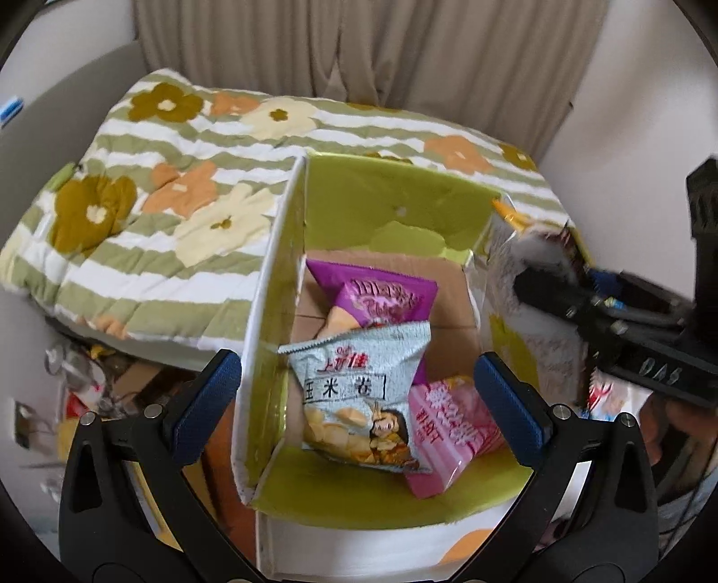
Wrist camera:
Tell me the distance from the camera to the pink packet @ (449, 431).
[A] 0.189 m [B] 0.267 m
A

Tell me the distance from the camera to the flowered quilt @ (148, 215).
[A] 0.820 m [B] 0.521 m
B

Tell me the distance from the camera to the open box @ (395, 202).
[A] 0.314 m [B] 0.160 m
A

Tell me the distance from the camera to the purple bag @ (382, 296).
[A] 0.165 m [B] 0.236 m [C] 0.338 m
B

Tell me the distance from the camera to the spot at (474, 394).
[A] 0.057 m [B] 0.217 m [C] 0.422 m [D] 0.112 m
B

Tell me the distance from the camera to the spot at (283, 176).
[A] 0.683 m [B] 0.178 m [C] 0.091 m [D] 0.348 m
A

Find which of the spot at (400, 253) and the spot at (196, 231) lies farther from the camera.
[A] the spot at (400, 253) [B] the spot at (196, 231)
B

